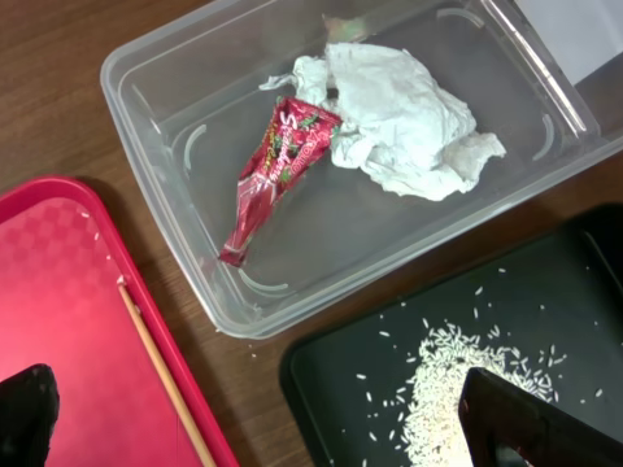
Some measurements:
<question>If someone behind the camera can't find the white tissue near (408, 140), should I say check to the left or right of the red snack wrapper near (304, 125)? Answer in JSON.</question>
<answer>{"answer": "right"}</answer>
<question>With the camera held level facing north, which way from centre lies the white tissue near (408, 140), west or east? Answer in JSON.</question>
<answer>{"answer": "east"}</answer>
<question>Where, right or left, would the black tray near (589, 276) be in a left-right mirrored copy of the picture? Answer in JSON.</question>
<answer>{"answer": "left"}</answer>
